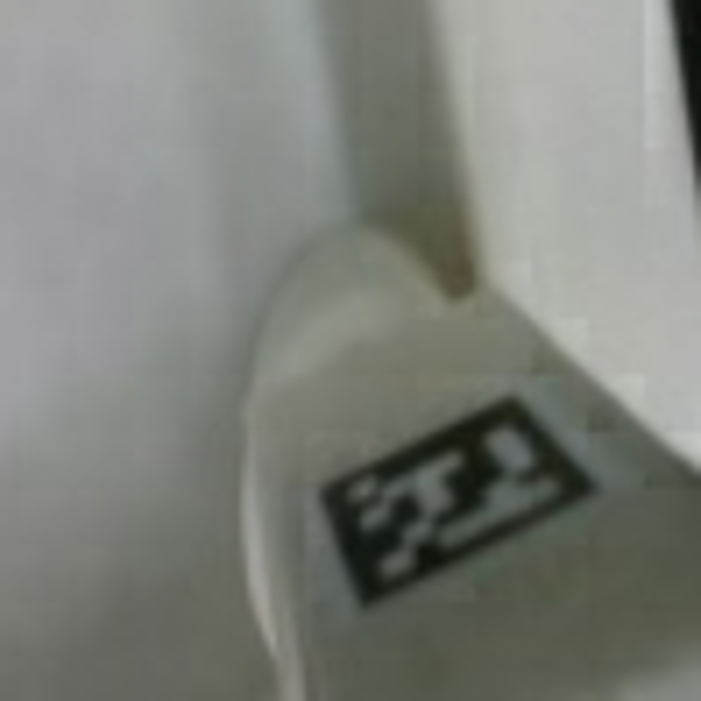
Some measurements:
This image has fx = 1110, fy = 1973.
**Between the spot at pixel (81, 520) and the point at (548, 676), what's the distance (cm)? Round it.**
11

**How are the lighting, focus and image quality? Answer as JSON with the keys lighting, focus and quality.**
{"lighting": "dim and soft", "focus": "blurry", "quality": "low resolution"}

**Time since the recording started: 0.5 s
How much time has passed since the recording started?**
0.5 seconds have passed since the recording started.

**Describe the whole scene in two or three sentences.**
A pale, off-white part with a rounded top edge fills the lower right, and it carries a tilted black-and-white square-patterned marker. Behind it is a plain, blurry grey-white background with a darker vertical band near the top. A lighter whitish shape stands at the upper right, with a dark strip at the very edge.

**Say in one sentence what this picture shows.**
It shows a blurry close-up of a pale part with a black-and-white patterned marker on it, against a light grey background.

